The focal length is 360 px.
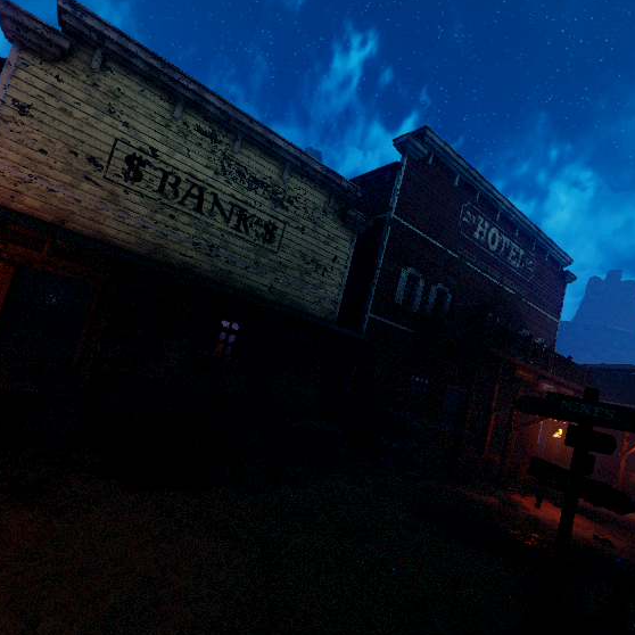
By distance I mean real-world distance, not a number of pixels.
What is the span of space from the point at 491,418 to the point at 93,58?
1634cm

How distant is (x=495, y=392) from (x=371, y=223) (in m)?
8.02

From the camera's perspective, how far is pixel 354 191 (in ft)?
41.3

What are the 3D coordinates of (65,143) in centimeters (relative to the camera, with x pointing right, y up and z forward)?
(-567, 390, 797)

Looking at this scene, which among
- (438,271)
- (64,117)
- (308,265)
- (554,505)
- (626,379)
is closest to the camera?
(64,117)

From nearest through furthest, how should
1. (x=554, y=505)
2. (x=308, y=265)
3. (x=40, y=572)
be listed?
(x=40, y=572) < (x=308, y=265) < (x=554, y=505)

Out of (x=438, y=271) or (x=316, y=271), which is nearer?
(x=316, y=271)

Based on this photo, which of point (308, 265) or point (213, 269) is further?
point (308, 265)

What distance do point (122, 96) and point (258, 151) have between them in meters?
3.68

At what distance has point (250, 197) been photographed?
10681 mm

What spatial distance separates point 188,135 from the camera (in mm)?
9540

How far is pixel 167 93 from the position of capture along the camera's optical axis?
9193mm

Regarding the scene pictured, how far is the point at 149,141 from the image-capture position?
29.5 feet

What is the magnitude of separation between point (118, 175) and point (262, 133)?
4.14 m

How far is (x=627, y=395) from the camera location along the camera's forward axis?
2345 cm

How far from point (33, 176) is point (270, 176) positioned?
5.92 metres

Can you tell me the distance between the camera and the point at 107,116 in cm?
843

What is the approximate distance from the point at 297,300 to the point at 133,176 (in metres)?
5.72

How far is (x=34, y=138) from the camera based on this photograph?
7.63 metres

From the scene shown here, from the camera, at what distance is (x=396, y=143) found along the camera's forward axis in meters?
14.6

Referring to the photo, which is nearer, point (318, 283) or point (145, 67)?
point (145, 67)

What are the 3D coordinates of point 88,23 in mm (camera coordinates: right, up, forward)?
(-5058, 6476, 7854)

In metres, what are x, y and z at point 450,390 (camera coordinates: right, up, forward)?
(9.93, -5.53, 27.87)
